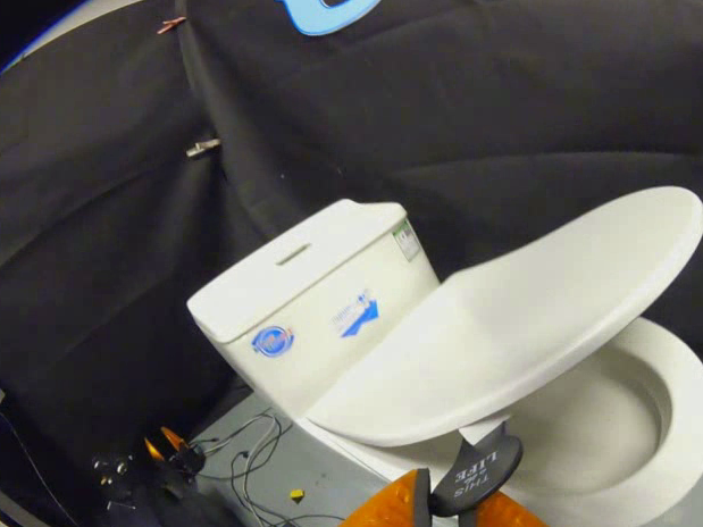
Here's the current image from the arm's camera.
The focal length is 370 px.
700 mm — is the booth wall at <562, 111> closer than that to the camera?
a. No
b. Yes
b. Yes
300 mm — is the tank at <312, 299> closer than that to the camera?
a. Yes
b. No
b. No
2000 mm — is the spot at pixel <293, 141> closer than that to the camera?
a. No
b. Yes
b. Yes
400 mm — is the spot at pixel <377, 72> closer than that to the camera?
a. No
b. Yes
a. No
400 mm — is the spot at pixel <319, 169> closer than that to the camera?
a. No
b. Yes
a. No
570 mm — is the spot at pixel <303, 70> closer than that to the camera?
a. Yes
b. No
b. No
